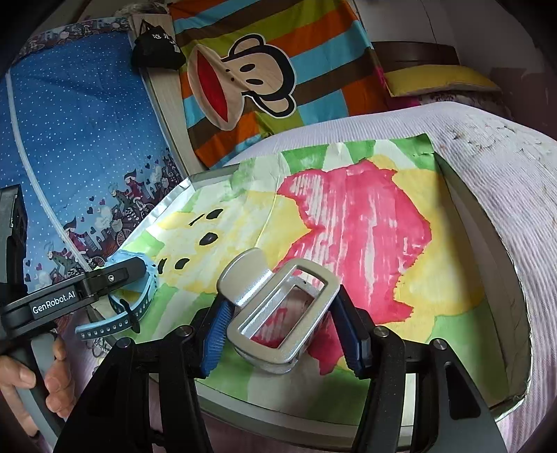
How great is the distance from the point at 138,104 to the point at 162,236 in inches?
39.95

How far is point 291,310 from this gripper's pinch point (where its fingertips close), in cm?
1.3

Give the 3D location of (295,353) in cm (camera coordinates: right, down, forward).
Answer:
(0.6, 5.0, 8.0)

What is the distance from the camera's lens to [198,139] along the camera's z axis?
1.196 metres

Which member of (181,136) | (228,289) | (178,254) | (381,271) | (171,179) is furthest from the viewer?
(181,136)

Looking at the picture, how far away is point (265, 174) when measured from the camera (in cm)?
25.8

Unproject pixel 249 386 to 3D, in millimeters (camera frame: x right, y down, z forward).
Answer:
(-17, 86, 100)

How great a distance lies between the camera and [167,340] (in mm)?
68

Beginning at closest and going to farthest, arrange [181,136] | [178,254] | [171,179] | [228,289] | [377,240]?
1. [228,289]
2. [377,240]
3. [178,254]
4. [171,179]
5. [181,136]

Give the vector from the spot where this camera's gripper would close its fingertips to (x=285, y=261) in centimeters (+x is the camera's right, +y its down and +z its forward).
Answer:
(0.3, -1.6, 3.7)

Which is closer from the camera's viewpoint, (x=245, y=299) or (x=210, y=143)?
(x=245, y=299)

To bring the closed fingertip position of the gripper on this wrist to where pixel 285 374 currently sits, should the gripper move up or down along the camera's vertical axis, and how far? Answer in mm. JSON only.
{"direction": "down", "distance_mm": 40}

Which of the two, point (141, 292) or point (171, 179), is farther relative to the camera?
point (171, 179)

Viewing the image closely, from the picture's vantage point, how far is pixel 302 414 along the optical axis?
0.264 feet

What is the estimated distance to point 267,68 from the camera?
1.051 meters

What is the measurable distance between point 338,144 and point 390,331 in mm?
209

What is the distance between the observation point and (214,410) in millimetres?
90

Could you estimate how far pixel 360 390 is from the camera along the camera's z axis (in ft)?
0.268

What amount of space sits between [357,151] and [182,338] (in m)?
0.232

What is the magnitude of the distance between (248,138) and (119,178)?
70.3 centimetres

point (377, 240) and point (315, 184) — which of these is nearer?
point (377, 240)

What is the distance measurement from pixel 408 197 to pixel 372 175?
1.80 inches

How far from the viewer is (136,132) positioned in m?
0.773

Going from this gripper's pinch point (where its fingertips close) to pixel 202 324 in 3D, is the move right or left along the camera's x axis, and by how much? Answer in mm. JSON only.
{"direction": "left", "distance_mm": 34}

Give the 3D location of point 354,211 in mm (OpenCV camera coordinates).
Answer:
(67, -21, 185)

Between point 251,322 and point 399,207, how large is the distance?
0.508 feet

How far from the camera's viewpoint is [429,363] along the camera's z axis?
0.173 feet
